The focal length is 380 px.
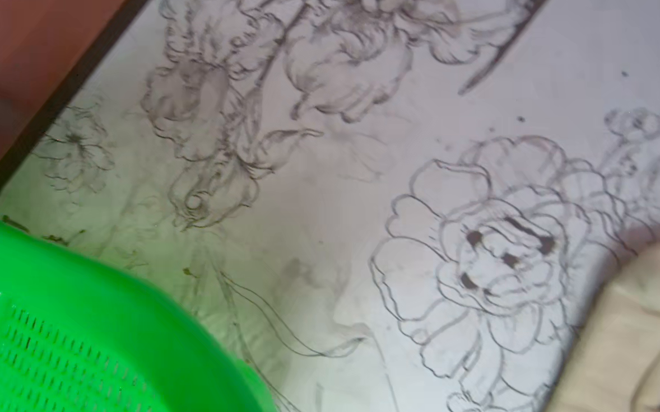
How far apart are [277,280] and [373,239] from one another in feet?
0.17

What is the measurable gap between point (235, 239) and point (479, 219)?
12.0 cm

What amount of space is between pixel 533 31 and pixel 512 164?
0.195 feet

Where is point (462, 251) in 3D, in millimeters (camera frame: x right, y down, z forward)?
(60, 21, 192)

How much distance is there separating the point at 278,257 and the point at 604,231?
0.473 ft

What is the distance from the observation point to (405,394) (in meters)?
0.18

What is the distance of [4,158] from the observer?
20.8 cm

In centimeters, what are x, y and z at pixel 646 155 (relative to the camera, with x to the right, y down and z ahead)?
(13.1, -1.8, 19.5)

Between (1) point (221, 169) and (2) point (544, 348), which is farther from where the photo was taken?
(1) point (221, 169)

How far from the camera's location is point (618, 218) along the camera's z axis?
19.1 centimetres

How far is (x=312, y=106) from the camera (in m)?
0.21

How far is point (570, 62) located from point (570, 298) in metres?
0.10

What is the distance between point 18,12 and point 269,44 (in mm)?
167

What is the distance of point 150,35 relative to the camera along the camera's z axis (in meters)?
0.23

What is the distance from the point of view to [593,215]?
192mm

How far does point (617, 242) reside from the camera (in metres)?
0.19

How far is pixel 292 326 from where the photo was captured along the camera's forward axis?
190 millimetres

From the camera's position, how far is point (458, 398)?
0.593ft

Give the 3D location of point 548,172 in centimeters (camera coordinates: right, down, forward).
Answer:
(9.5, -1.3, 19.7)

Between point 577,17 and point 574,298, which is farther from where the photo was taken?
point 577,17
